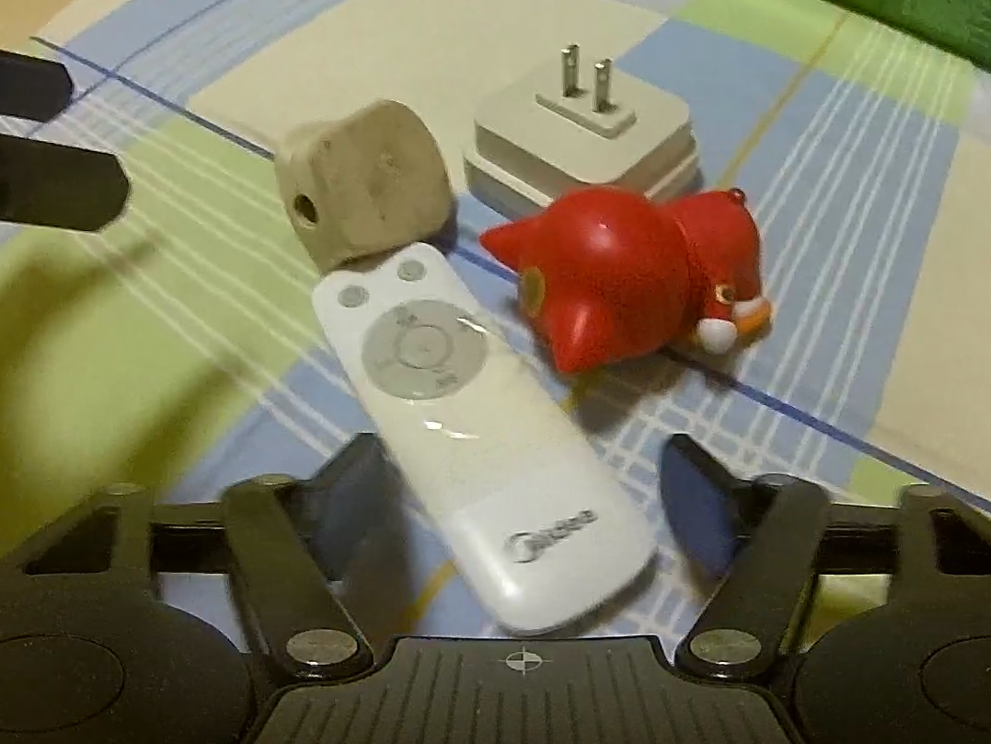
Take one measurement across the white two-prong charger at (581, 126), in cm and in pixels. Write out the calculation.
Physical size ~ 7.0 cm
Endpoints: (470, 140), (689, 113)
Size in pixels = sqrt((689 - 470)**2 + (140 - 113)**2) = 221 px
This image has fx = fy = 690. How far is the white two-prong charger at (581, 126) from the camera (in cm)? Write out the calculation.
Distance from the camera = focal length * physical size / size in pixels = 690 * 7.0 / 221 = 21.9 cm
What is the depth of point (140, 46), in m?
0.312
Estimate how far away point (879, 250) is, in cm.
20.9
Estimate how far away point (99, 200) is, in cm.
13.1
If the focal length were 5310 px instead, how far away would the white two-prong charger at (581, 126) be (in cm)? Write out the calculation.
Distance from the camera = focal length * physical size / size in pixels = 5310 * 7.0 / 221 = 168.2 cm
